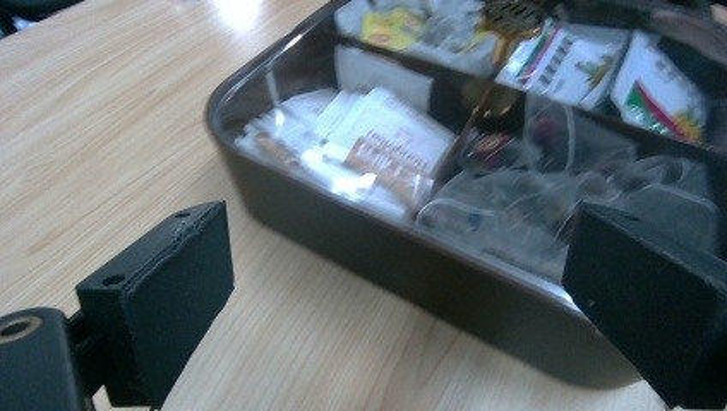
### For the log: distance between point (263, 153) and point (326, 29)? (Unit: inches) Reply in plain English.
The real-world distance between point (263, 153) and point (326, 29) is approximately 4.0in.

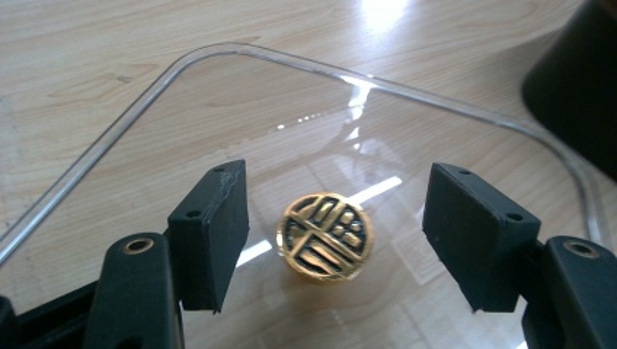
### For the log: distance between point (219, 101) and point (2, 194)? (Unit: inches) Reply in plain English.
The real-world distance between point (219, 101) and point (2, 194) is approximately 4.4in.

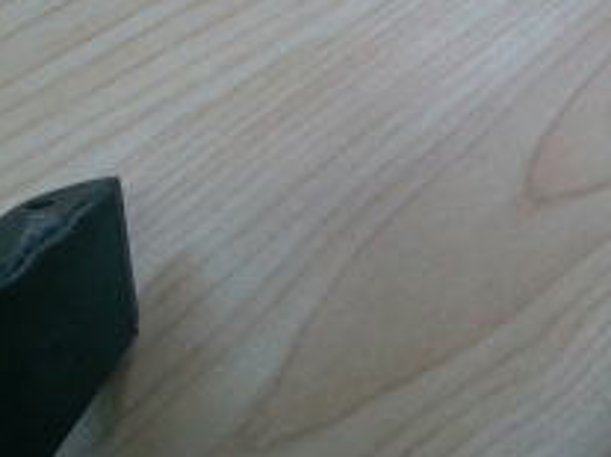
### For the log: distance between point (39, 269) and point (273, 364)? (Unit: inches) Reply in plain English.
The real-world distance between point (39, 269) and point (273, 364) is approximately 1.5in.

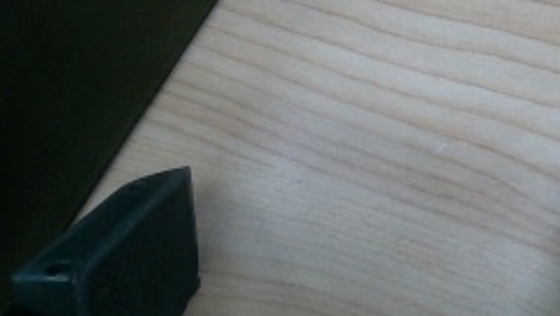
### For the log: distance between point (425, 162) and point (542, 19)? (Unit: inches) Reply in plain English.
The real-world distance between point (425, 162) and point (542, 19) is approximately 2.1in.

